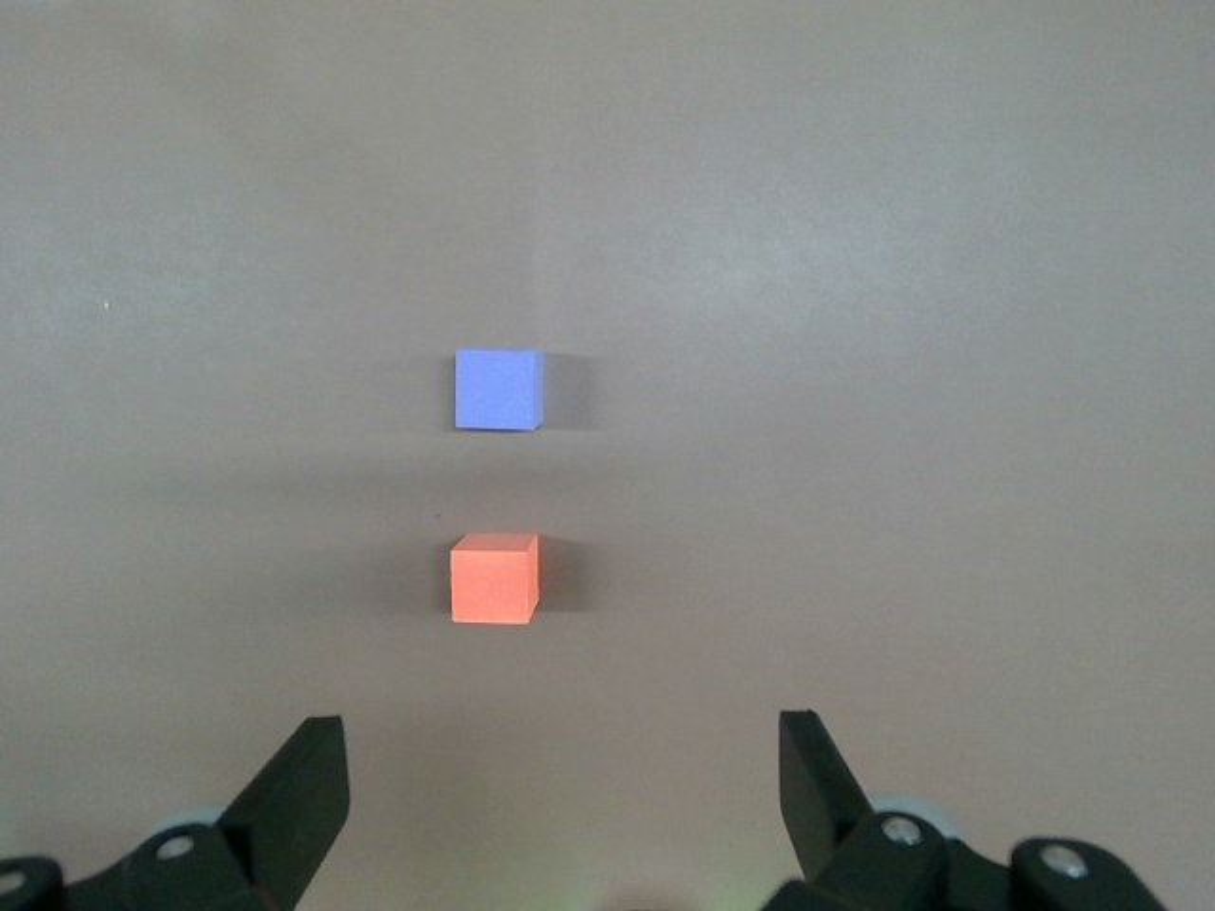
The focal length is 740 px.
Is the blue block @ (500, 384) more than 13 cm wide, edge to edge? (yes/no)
No
